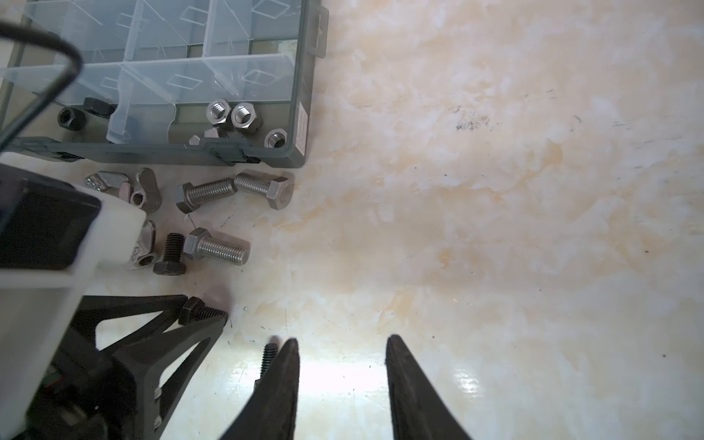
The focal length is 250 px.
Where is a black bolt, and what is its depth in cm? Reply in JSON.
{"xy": [169, 266], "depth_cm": 21.7}
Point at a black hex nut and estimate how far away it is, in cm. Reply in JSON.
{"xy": [72, 120], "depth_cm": 26.4}
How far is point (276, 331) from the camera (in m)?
0.21
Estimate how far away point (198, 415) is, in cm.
20.9
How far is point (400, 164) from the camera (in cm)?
21.8
